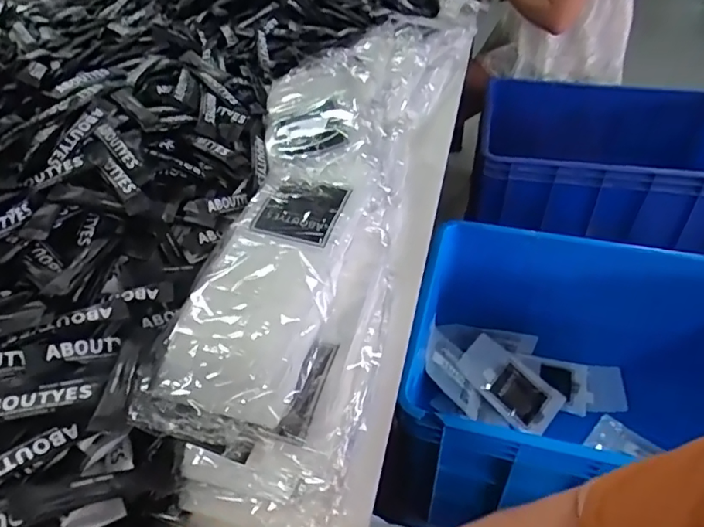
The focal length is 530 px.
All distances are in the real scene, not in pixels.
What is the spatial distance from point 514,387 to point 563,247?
0.287m

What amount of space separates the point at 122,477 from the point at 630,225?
1.119 m

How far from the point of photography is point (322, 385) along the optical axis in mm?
489

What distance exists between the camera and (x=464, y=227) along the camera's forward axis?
941 millimetres

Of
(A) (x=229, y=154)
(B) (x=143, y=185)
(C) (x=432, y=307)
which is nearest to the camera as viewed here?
(B) (x=143, y=185)

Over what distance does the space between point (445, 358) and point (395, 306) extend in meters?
0.387

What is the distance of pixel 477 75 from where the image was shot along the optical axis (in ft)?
4.874

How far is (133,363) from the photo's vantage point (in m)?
0.450

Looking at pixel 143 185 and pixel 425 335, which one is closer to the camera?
pixel 143 185

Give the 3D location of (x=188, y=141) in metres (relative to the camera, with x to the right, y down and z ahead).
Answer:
(-0.214, -0.159, 0.696)

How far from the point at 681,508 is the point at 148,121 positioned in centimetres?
61.3

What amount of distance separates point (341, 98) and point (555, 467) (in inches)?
21.97

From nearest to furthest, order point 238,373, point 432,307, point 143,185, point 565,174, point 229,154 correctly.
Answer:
1. point 238,373
2. point 143,185
3. point 229,154
4. point 432,307
5. point 565,174

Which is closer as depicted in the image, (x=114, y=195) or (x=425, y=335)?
(x=114, y=195)

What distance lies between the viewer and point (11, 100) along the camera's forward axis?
26.11 inches

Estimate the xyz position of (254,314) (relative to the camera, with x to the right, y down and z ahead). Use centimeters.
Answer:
(-8.6, 4.6, 47.1)

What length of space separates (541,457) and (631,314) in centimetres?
45.7

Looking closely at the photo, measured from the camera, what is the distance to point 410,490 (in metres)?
0.861

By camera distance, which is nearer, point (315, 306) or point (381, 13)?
point (315, 306)

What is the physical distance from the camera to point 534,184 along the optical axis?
1.155 m

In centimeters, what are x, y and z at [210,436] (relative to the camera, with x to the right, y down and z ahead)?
(-11.5, 14.0, 43.1)

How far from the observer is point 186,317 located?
0.476 meters

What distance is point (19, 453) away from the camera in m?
0.399
